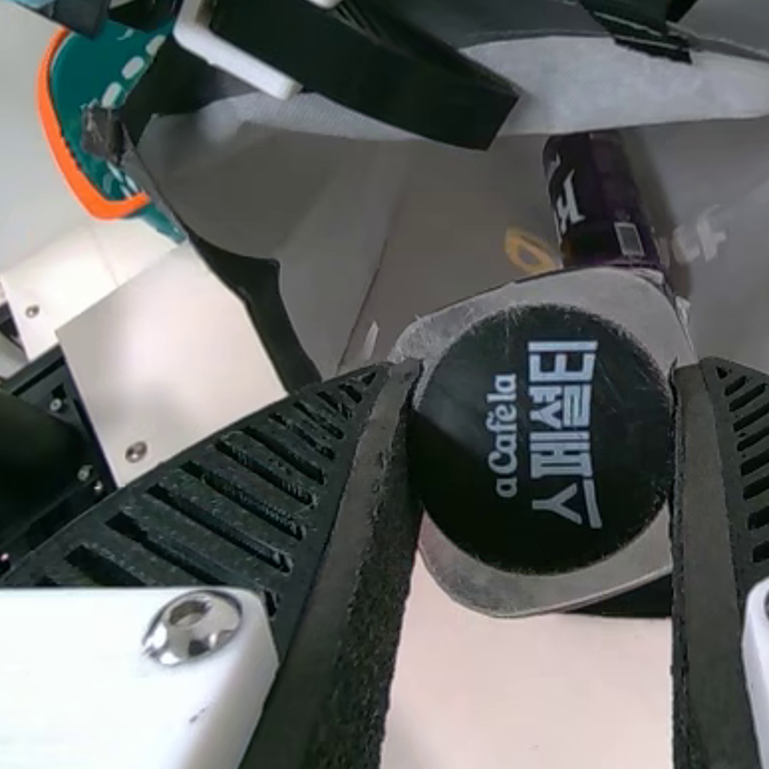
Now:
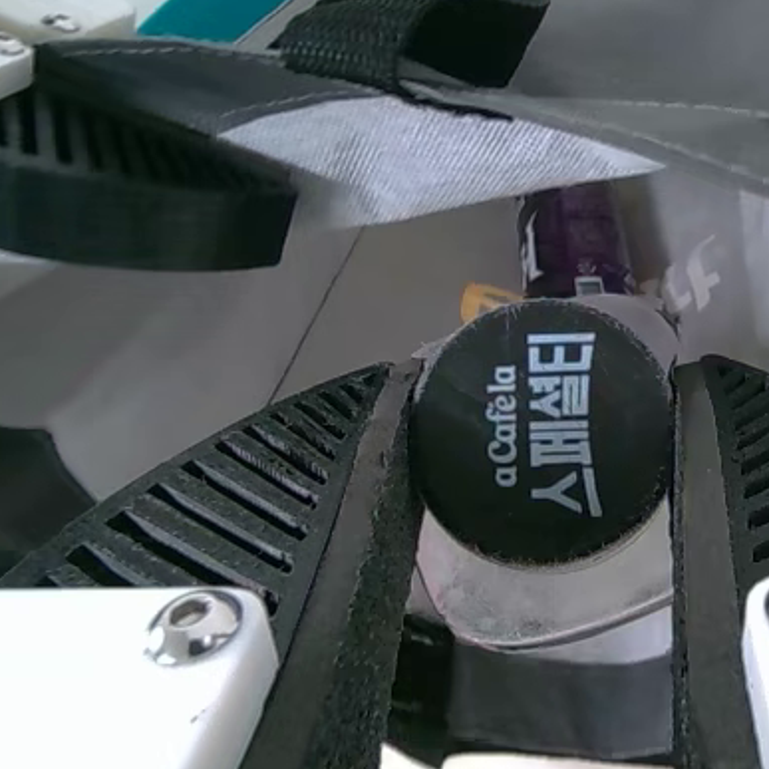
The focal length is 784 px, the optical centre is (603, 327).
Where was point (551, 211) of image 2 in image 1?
[587, 170]
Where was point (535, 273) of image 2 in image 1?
[577, 217]
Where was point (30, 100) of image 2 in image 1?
[357, 3]
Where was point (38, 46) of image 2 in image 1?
out of view
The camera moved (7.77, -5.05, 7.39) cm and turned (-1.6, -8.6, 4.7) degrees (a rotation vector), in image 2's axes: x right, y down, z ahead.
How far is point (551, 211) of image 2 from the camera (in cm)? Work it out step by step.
Match in image 1: (587, 170)
Lens distortion: small
Without the rotation = (587, 170) rotated by (1.6, 8.6, -4.7) degrees = (691, 143)
Shift in x = 691 - 551 = 140 px
Pixels from centre = 691 - 603 = 88 px
Depth = (focal length · move right - pixels from centre · move ahead) / shift = (784 · 7.77 - 88 · 7.39) / 140 = (6091.68 - 650.32) / 140 = 5441.36 / 140 = 38.9 cm
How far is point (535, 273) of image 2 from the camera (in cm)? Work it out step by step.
Match in image 1: (577, 217)
Lens distortion: small
Without the rotation = (577, 217) rotated by (1.6, 8.6, -4.7) degrees = (685, 192)
Shift in x = 685 - 535 = 150 px
Pixels from centre = 685 - 603 = 82 px
Depth = (focal length · move right - pixels from centre · move ahead) / shift = (784 · 7.77 - 82 · 7.39) / 150 = (6091.68 - 605.98) / 150 = 5485.7 / 150 = 36.6 cm
